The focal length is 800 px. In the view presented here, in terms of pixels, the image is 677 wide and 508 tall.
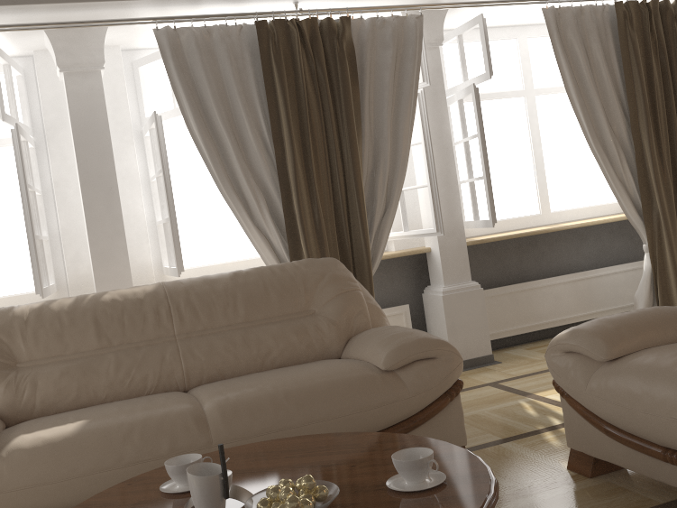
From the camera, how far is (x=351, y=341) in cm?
362

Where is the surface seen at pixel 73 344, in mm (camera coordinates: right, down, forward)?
(-1102, 374, 3340)

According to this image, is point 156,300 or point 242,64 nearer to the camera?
point 156,300

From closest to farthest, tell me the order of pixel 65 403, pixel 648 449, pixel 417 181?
1. pixel 648 449
2. pixel 65 403
3. pixel 417 181

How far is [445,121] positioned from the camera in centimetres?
515

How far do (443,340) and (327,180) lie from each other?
1.52 meters

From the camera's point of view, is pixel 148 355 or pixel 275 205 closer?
pixel 148 355

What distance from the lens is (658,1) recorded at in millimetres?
5193

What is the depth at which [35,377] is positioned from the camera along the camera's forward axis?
3219 millimetres

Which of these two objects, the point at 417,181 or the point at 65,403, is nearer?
the point at 65,403

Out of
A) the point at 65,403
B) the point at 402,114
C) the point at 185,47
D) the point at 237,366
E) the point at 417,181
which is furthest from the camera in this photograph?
the point at 417,181

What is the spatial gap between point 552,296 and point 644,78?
5.28ft

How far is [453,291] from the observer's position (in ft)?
16.8

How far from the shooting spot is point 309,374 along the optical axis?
3.18m

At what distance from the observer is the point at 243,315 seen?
3.57m

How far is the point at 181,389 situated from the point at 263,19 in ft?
7.74

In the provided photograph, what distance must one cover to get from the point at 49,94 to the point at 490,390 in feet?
10.1

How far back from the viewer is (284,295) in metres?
3.65

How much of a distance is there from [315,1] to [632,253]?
3.18 meters

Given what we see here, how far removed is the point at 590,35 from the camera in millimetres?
5104

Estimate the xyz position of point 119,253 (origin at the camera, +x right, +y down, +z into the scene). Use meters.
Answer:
(-1.23, -0.01, 4.49)

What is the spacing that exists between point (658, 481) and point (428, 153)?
2.60m

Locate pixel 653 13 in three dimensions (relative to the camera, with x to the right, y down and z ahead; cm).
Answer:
(206, -157, 520)
